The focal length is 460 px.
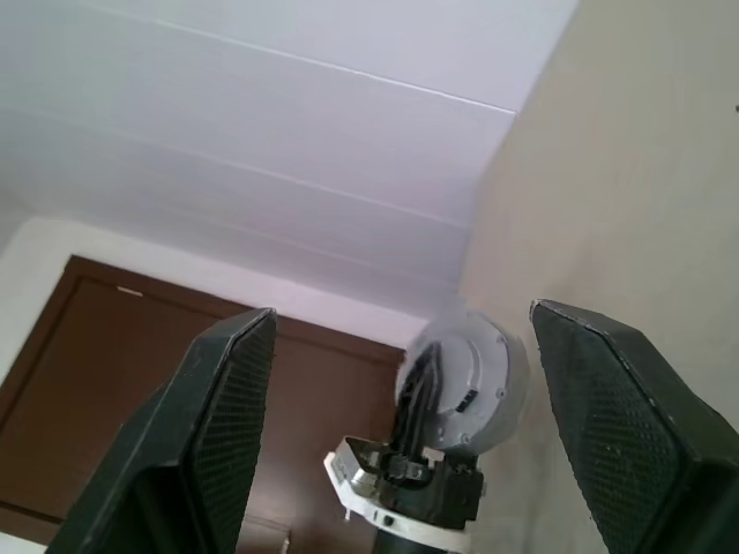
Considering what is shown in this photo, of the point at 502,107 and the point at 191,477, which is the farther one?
the point at 502,107

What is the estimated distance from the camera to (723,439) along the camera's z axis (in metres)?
0.059

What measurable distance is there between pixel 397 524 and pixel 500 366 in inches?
4.02

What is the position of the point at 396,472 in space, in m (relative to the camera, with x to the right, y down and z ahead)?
(0.018, 0.108, 0.252)

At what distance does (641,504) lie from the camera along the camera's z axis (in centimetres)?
6.5

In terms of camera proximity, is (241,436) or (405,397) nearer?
(241,436)

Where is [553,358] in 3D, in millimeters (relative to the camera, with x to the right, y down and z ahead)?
(39, 17, 93)

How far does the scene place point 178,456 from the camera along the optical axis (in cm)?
5.8

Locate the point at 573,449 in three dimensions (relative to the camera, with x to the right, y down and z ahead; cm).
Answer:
(3.9, 3.2, 8.4)

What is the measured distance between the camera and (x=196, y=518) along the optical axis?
62mm

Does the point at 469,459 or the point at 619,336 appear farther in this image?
the point at 469,459

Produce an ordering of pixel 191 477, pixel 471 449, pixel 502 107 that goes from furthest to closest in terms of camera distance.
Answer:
pixel 502 107, pixel 471 449, pixel 191 477

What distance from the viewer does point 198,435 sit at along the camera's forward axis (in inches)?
2.43

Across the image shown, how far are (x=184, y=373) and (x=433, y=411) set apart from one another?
220 millimetres

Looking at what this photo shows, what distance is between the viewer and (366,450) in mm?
295

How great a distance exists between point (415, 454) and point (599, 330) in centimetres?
20.1

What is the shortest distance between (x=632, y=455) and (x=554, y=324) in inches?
1.23

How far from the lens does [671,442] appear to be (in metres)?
0.059

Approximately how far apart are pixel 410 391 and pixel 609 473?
207mm

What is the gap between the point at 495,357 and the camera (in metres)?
0.258

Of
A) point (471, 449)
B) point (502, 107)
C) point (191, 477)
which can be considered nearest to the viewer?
point (191, 477)

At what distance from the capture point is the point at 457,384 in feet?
0.863

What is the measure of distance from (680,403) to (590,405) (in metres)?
0.017
